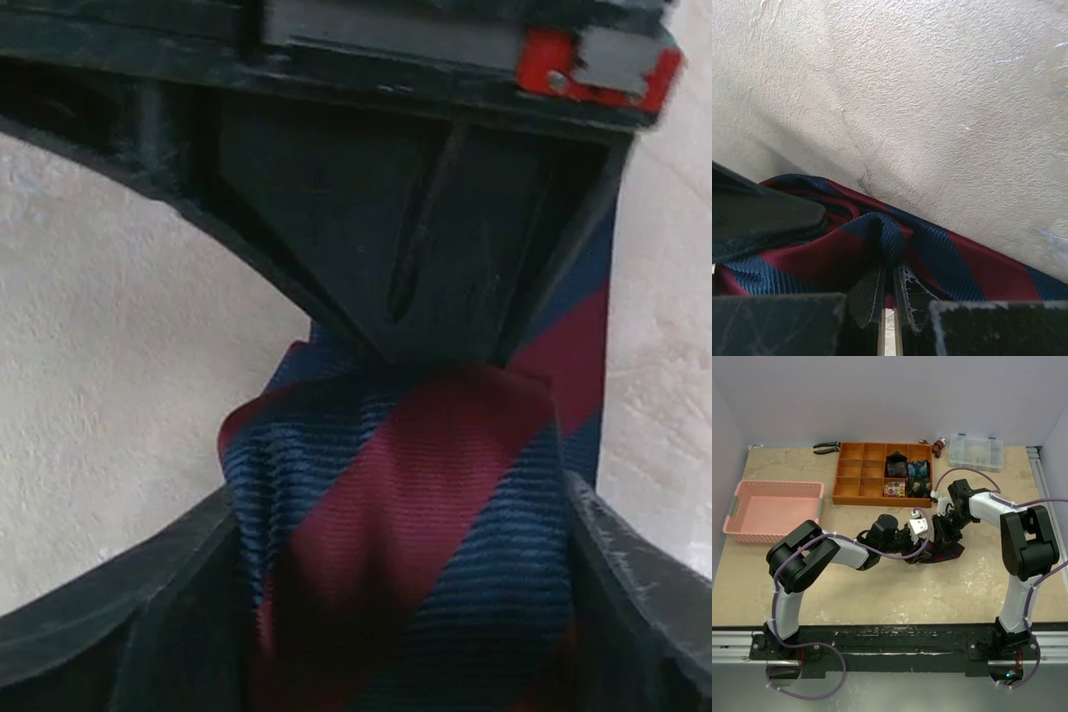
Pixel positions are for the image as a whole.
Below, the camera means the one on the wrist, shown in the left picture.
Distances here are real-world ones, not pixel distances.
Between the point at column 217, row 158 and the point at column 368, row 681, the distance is 7.6 cm.
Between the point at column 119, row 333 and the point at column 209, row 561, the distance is 9.8 cm.
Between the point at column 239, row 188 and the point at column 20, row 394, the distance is 8.6 cm.
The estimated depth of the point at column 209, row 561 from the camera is 10.4 cm.
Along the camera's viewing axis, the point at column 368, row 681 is 11.8 cm out.
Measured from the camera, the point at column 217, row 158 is 12.3 cm away.
